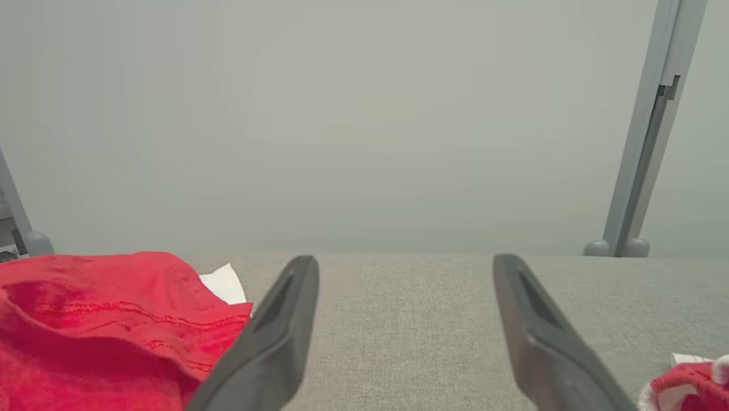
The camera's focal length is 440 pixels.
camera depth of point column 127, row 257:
35.7 centimetres
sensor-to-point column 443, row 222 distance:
72.4 centimetres
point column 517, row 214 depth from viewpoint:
70.3 centimetres
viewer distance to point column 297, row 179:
72.1 centimetres
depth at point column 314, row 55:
64.3 centimetres
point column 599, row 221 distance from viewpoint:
69.4 centimetres
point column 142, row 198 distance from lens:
76.3 centimetres
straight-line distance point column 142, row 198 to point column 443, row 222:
49.3 centimetres
